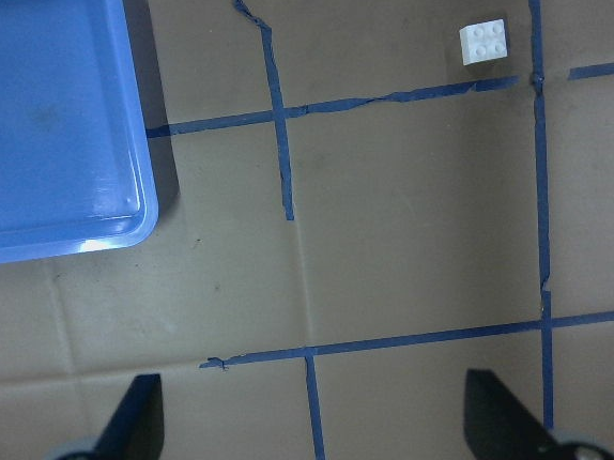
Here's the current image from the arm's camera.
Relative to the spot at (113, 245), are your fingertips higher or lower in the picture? lower
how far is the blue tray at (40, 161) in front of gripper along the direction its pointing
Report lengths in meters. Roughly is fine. 0.32m
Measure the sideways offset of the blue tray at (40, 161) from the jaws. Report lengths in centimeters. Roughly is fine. left: 24cm
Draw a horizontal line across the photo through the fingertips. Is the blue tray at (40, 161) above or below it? above
